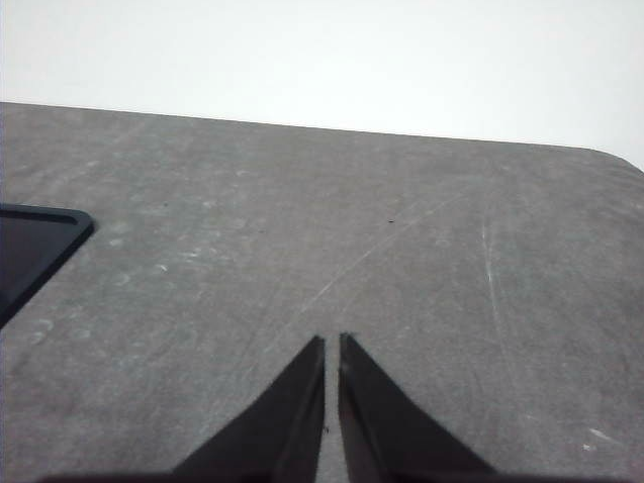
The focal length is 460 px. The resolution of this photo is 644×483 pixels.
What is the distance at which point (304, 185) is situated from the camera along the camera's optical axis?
52.5 centimetres

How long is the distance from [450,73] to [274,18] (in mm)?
261

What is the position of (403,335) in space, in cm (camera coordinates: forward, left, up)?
(32.0, -5.7, -6.6)

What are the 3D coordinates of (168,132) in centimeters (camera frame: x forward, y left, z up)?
(63.8, 21.2, 15.0)

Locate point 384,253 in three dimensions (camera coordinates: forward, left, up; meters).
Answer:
(0.413, -0.057, -0.011)

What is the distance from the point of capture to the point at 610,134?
0.698 m

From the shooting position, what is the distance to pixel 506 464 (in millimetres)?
241

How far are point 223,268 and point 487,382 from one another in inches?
8.47

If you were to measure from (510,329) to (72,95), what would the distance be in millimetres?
687

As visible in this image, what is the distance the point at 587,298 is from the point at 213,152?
448 mm

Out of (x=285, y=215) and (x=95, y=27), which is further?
(x=95, y=27)

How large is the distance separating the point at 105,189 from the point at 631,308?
49.7cm

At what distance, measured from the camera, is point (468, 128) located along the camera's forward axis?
702 millimetres

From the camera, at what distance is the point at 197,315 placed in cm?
32.4

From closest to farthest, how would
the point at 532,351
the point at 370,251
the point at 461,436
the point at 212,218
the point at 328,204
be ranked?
the point at 461,436, the point at 532,351, the point at 370,251, the point at 212,218, the point at 328,204

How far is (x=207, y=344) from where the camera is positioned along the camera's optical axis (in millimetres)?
301

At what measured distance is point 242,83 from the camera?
26.75 inches

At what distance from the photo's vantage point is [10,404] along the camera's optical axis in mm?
252

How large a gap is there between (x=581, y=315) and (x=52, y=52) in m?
0.743

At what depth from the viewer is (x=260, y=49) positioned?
2.148 ft

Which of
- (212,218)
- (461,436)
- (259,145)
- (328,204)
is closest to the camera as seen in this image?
(461,436)

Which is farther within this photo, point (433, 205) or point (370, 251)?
point (433, 205)

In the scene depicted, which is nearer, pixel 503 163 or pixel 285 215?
pixel 285 215
